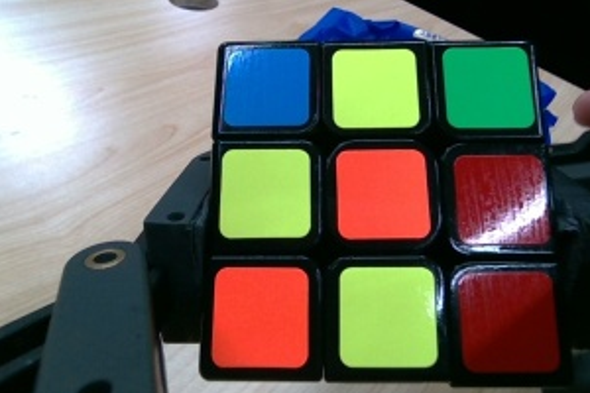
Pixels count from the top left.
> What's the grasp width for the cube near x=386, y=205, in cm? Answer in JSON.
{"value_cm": 6.3}
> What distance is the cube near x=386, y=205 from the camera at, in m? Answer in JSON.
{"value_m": 0.077}
